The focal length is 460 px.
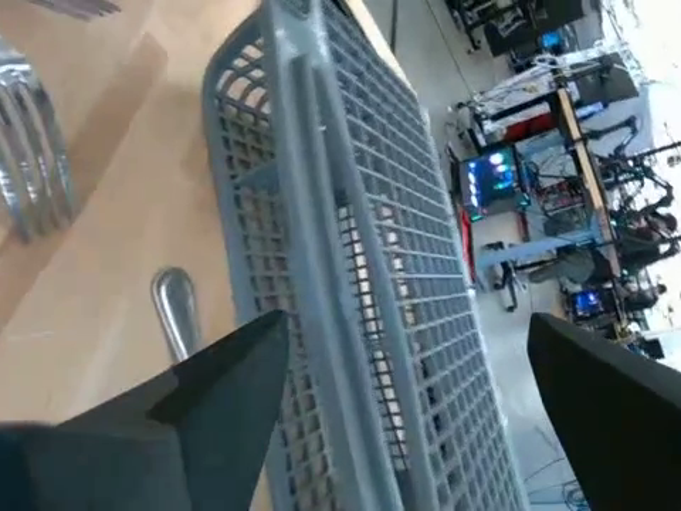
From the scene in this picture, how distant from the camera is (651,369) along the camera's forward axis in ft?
0.24

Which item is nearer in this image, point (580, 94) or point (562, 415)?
point (562, 415)

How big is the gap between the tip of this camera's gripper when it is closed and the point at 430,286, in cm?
11.7

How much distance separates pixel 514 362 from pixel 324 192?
355.4cm

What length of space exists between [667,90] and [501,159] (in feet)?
5.71

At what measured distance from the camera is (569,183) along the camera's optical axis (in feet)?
10.85

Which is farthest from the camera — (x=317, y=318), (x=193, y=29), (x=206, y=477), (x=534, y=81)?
(x=534, y=81)

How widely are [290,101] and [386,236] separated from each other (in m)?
0.07

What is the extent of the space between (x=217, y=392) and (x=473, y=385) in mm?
199

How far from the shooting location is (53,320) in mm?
161

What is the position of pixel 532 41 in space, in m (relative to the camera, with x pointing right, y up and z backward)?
(2.139, 2.373, -4.941)

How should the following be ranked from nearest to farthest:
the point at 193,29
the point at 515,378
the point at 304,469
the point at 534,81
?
1. the point at 304,469
2. the point at 193,29
3. the point at 515,378
4. the point at 534,81

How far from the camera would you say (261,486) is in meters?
0.22

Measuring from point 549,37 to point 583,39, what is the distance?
1.142ft

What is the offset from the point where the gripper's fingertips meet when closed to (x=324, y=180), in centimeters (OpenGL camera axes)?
(-2.3, 4.3, -5.0)

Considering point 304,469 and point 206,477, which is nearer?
point 206,477

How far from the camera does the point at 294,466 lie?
0.23 meters

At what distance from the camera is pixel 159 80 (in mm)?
233

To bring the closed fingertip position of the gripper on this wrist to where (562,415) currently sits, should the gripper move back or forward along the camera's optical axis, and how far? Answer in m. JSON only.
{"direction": "back", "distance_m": 0.020}

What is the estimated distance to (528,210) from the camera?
3.37 metres

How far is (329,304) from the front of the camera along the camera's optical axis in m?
0.15

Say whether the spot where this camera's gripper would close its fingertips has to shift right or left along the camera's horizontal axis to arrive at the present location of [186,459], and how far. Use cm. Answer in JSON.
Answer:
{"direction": "left", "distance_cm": 3.7}

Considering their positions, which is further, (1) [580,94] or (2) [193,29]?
(1) [580,94]

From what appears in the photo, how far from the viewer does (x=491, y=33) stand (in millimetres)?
5128

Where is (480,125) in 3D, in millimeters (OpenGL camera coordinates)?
(1365, 1265, -4388)

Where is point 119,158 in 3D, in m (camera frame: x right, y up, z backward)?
(-0.094, 0.041, -0.201)

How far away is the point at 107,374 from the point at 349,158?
4.69 inches
